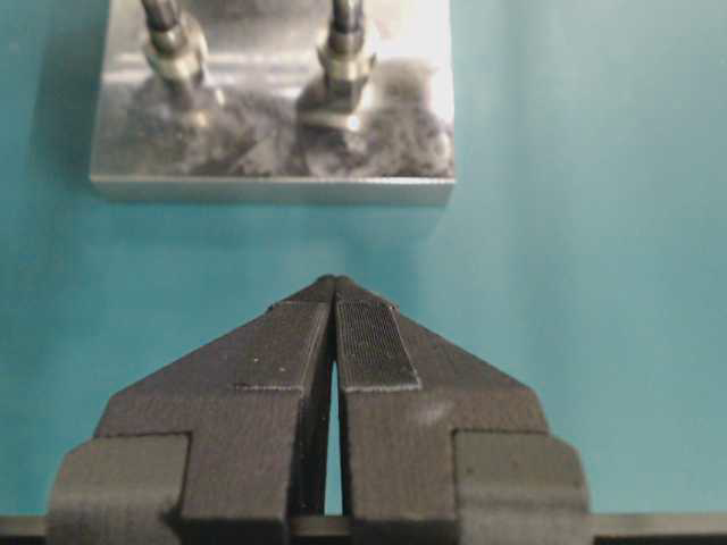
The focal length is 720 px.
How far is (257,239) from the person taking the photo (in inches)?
10.64

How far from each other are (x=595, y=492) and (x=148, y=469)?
206 mm

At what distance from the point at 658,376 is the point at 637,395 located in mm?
11

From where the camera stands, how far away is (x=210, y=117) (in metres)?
0.26

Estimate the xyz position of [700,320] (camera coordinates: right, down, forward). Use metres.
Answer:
(0.127, 0.019, 0.261)

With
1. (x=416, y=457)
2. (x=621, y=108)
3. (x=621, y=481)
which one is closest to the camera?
(x=416, y=457)

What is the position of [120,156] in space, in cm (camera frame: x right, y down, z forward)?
(-8.3, -4.0, 26.0)

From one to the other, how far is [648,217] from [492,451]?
0.22m

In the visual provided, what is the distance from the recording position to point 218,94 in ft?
0.87

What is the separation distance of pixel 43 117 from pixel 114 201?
48mm

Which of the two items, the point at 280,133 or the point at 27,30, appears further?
the point at 27,30

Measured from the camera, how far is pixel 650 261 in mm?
267

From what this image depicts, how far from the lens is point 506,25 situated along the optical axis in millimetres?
297

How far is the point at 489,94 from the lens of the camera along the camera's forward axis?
0.29 metres

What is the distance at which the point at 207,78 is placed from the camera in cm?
26.8

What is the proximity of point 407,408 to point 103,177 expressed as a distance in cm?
20.5

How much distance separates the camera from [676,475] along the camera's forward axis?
245 mm

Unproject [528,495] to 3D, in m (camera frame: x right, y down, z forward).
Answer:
(0.018, 0.023, 0.072)

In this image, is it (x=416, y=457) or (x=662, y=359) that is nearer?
(x=416, y=457)

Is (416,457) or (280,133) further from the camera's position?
(280,133)

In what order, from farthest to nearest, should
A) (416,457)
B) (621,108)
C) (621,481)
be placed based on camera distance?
(621,108), (621,481), (416,457)

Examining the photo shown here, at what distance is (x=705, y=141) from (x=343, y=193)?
0.476 feet

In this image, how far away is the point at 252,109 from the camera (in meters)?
0.27
